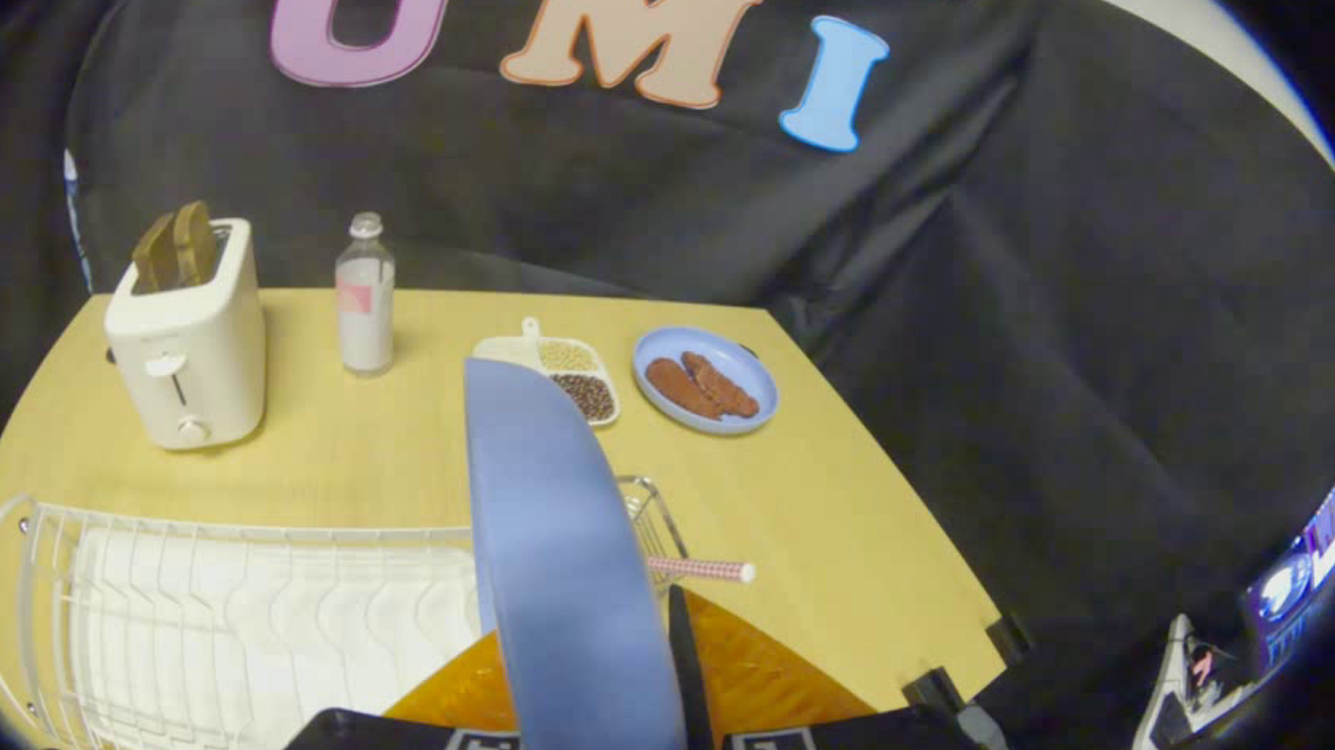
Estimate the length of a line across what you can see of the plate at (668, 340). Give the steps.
Actual span: about 21.3 cm
Opposite edges: (634, 353), (774, 409)
Apparent span = sqrt((774 - 634)^2 + (409 - 353)^2) = 151 px
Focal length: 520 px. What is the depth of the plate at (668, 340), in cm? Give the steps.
Depth = focal length * actual span / apparent span = 520 * 21.3 / 151 = 73.4 cm
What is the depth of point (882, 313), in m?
1.155
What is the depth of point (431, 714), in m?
0.073
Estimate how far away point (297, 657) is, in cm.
26.4
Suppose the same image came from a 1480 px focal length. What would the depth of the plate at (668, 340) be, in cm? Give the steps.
Depth = focal length * actual span / apparent span = 1480 * 21.3 / 151 = 208.8 cm
